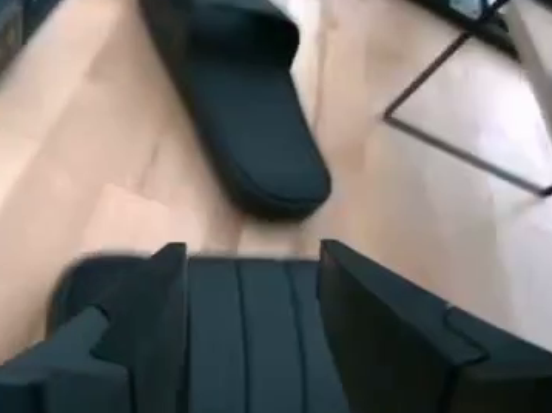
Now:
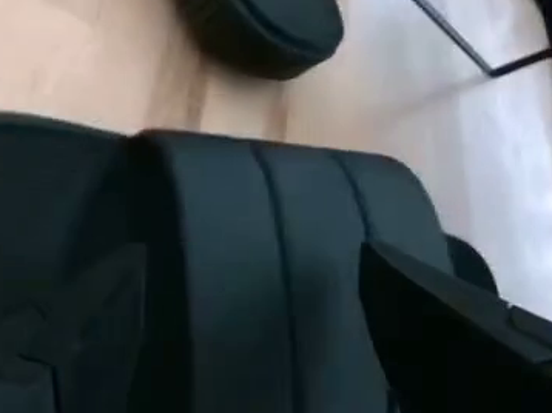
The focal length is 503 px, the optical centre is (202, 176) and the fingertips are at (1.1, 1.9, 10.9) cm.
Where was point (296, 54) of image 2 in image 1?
[296, 208]
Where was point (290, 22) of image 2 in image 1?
[290, 188]
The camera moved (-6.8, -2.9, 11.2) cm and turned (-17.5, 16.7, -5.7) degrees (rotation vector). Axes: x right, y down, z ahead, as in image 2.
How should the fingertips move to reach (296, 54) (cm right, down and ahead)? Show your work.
Same point in image 1: (296, 208)
Lens distortion: small
With the camera's turn undone = (296, 208) rotated by (17.5, -16.7, 5.7) degrees = (152, 54)
Parallax in x = 152 - 296 = -144 px
Pixels from centre = 152 - 202 = -50 px
Depth = (focal length · move right - pixels from centre · move ahead) / parallax = (503 · (-6.8) - (-50) · 11.2) / (-144) = (-3420.4 - (-560)) / (-144) = -2860.4 / (-144) = 19.9 cm
Right of the camera = (x - centre x) · depth / focal length = (296 - 202) · 19.9 / 503 = 3.7 cm
Down from the camera = (y - centre y) · depth / focal length = (54 - 176) · 19.9 / 503 = -4.8 cm
Offset = (right, down, depth) - fingertips = (3.7, -4.8, 19.9) - (1.1, 1.9, 10.9) = (2.6, -6.7, 9.0) cm
Would closing now pinch that exact spot? no
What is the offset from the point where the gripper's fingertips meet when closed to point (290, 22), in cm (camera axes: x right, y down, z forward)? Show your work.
Same point in image 1: (290, 188)
Lens distortion: small
With the camera's turn undone = (290, 188) rotated by (17.5, -16.7, 5.7) degrees = (148, 32)
Parallax in x = 148 - 290 = -142 px
Pixels from centre = 148 - 202 = -54 px
Depth = (focal length · move right - pixels from centre · move ahead) / parallax = (503 · (-6.8) - (-54) · 11.2) / (-142) = (-3420.4 - (-604.8)) / (-142) = -2815.6 / (-142) = 19.8 cm
Right of the camera = (x - centre x) · depth / focal length = (290 - 202) · 19.8 / 503 = 3.5 cm
Down from the camera = (y - centre y) · depth / focal length = (22 - 176) · 19.8 / 503 = -6.1 cm
Offset = (right, down, depth) - fingertips = (3.5, -6.1, 19.8) - (1.1, 1.9, 10.9) = (2.4, -8.0, 8.9) cm
Would closing now pinch that exact spot? no
